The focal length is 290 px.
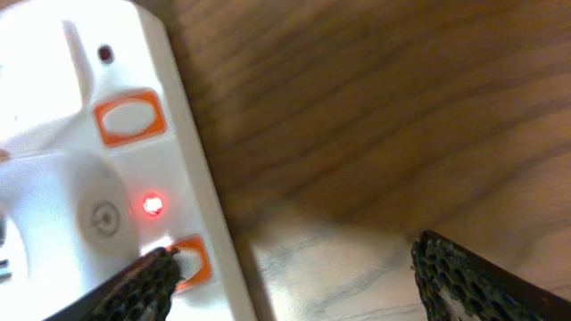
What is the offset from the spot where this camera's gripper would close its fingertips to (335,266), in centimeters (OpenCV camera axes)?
(2.1, 0.7, 1.9)

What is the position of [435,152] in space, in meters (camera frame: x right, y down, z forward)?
(0.056, -0.003, 0.105)

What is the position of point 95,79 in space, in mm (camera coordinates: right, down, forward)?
(-65, -27, 99)

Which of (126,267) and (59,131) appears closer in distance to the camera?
(126,267)

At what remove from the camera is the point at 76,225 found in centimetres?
7.2

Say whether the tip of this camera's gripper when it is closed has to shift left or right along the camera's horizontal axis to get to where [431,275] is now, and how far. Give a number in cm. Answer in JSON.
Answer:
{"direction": "right", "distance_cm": 3.8}

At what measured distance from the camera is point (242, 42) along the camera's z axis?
11.6 cm

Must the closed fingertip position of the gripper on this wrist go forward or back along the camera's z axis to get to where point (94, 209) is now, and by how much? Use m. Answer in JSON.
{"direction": "back", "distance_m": 0.018}

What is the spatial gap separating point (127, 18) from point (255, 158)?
69 millimetres

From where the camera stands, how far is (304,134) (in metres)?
0.11

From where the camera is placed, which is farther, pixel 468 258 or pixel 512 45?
pixel 512 45

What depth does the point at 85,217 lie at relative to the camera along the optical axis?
2.92 inches

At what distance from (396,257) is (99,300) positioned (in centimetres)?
9.5

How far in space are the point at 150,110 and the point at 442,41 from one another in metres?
0.11

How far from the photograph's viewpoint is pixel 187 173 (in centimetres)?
10.5

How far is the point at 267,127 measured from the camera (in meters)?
0.12

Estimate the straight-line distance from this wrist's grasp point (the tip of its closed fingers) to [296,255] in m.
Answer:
0.02

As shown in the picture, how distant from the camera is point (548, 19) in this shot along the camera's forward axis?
9.7 centimetres

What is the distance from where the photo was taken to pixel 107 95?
10.0 centimetres

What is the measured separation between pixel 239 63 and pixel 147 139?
0.05 metres

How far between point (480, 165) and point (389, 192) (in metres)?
0.03

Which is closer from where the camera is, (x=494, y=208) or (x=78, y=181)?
(x=78, y=181)

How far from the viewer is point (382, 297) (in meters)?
0.11

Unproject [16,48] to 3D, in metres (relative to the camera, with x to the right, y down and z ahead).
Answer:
(-0.094, -0.039, 0.101)

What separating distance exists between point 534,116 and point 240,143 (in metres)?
0.11
